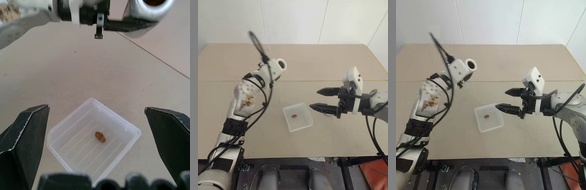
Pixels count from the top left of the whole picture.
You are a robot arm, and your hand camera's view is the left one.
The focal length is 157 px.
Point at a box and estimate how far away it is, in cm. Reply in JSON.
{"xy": [78, 126], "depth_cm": 28.0}
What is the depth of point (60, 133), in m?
0.274
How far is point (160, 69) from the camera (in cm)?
35.5
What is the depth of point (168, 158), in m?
0.080
